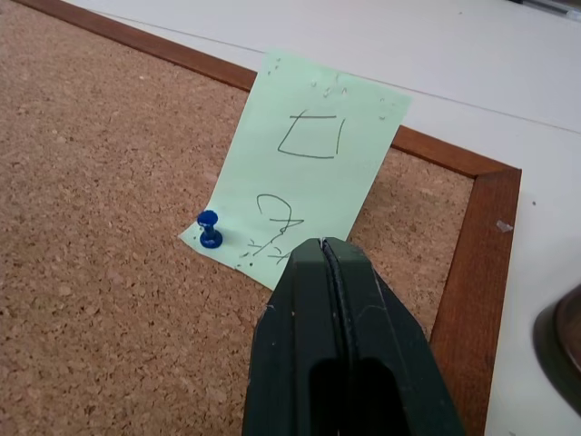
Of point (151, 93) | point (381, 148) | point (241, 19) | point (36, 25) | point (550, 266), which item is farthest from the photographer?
point (241, 19)

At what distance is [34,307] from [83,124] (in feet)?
0.29

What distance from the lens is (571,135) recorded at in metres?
0.21

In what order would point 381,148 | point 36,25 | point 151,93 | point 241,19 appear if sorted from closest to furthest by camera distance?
point 381,148, point 151,93, point 36,25, point 241,19

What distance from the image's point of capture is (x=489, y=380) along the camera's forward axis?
9.6 cm

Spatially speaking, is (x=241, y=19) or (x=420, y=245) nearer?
(x=420, y=245)

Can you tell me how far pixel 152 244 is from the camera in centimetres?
11.8

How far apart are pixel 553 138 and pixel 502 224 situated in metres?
0.11

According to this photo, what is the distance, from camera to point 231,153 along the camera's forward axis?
0.13m

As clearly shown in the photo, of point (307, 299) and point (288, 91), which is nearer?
point (307, 299)

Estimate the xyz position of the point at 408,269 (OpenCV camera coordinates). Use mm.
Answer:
(42, 18, 121)

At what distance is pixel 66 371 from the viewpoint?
9.0 centimetres

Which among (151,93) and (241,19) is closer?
(151,93)

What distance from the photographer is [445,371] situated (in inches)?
3.82

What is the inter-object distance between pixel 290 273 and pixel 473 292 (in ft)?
0.23

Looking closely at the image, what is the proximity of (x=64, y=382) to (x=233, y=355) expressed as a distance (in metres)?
0.04

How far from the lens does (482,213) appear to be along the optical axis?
14.0cm

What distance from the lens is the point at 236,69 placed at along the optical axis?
0.20 meters

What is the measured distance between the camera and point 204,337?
0.325 ft

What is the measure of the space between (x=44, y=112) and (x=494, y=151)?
22.3cm

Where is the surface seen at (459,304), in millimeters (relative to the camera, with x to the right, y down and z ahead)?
(55, 27, 112)

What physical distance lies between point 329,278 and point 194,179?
82 millimetres

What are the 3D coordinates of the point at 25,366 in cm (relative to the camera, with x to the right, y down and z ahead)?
(-6.6, 3.8, 9.0)
